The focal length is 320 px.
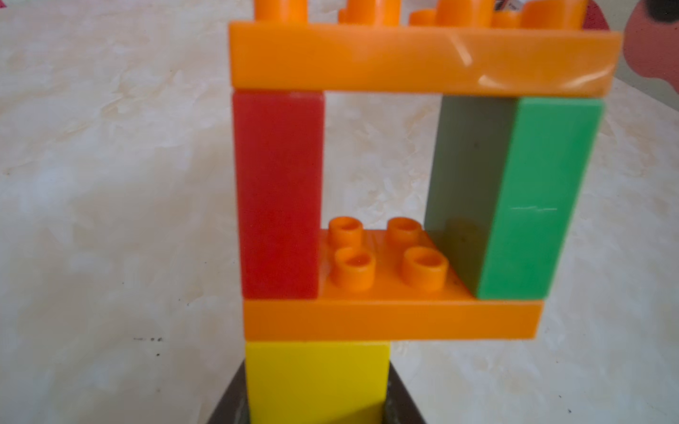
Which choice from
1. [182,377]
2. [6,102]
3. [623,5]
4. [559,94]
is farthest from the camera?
[623,5]

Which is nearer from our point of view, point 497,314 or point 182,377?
point 497,314

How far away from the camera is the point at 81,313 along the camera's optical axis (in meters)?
0.165

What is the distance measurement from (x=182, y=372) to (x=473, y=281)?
0.155 metres

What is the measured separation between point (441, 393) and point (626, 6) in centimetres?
56.8

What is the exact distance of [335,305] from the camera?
0.068 m

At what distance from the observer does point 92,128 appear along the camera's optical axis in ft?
0.744

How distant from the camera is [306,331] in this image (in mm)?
70

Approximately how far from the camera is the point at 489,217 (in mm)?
67

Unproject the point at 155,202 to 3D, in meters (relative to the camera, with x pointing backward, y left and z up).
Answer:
(-0.207, 0.125, 0.007)

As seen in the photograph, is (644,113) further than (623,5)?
No

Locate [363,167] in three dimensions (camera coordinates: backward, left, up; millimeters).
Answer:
(-265, -19, 35)

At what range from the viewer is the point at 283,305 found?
0.067 m

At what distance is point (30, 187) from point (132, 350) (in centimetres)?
12.9

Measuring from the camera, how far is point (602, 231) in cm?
28.5

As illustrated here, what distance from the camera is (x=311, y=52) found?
0.166 feet

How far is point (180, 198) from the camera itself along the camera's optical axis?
21.3 centimetres

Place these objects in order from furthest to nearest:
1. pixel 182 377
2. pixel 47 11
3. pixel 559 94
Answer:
pixel 47 11 → pixel 182 377 → pixel 559 94

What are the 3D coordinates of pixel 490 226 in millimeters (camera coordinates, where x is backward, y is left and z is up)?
(-66, -30, -2)

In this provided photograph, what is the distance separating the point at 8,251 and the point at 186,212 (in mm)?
97

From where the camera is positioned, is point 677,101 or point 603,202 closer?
point 603,202

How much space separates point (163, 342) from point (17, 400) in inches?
2.46

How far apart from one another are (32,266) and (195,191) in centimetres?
9.6
